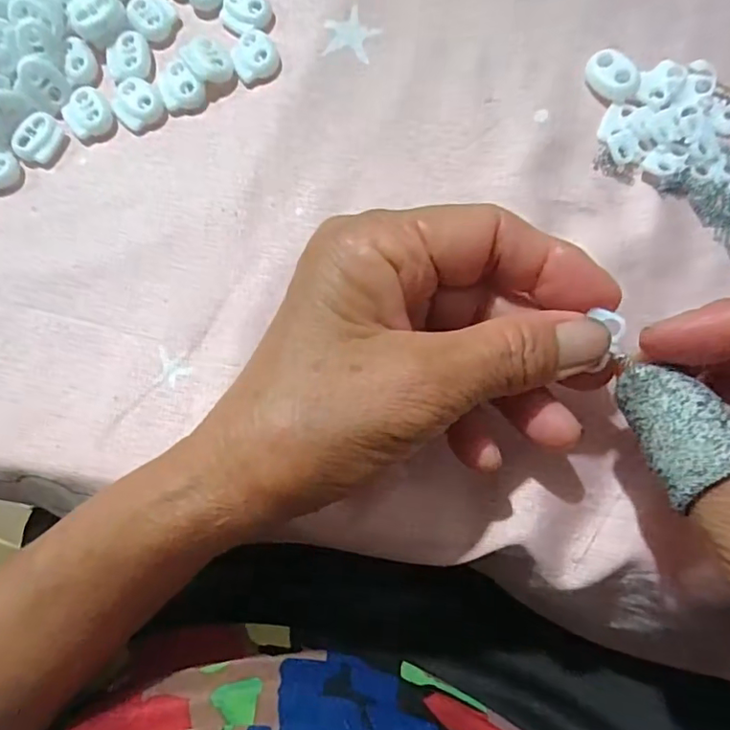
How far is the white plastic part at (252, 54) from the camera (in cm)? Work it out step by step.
Opposite edges: (245, 32), (265, 82)
Actual size ≈ 2.3 cm
Size in the image = √((265 - 245)² + (82 - 32)²) = 54 px
Focal length ≈ 540 px
Distance from the camera = focal length · actual size / size in the image = 540 · 2.3 / 54 = 23.0 cm
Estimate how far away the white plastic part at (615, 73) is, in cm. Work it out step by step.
Opposite edges: (584, 76), (640, 76)
Actual size ≈ 2.2 cm
Size in the image = 640 - 584 = 56 px
Distance from the camera = focal length · actual size / size in the image = 540 · 2.2 / 56 = 21.2 cm
